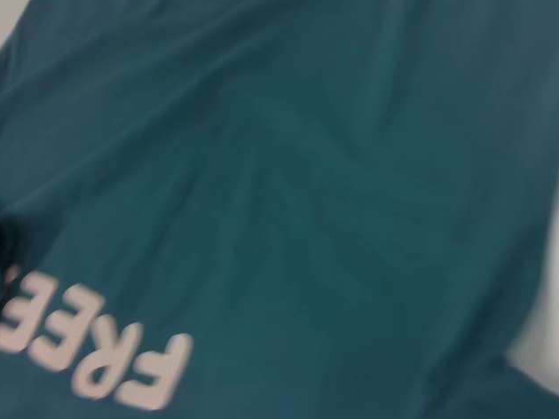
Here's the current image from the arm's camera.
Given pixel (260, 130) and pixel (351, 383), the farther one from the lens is pixel (260, 130).
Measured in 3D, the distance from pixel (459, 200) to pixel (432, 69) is 10.2 cm.
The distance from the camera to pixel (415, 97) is 35.9 cm.
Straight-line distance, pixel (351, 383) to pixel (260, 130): 18.6 cm.
